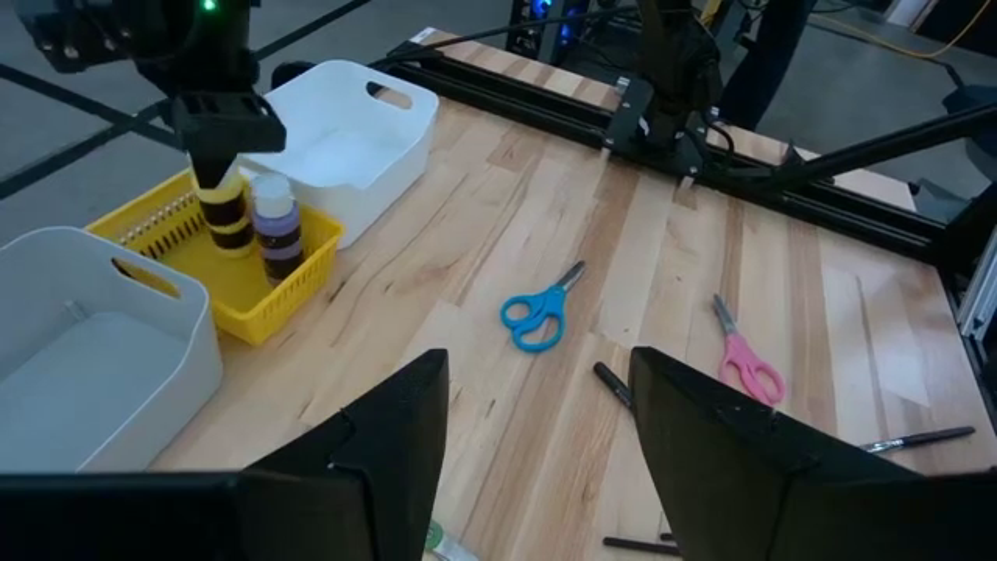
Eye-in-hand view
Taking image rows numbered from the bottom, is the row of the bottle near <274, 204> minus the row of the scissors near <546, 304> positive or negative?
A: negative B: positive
B
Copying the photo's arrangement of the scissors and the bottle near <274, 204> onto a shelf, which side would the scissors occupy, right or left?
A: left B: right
B
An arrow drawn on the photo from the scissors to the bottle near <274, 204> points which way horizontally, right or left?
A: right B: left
B
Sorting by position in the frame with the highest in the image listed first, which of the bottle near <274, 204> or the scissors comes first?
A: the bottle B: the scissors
A
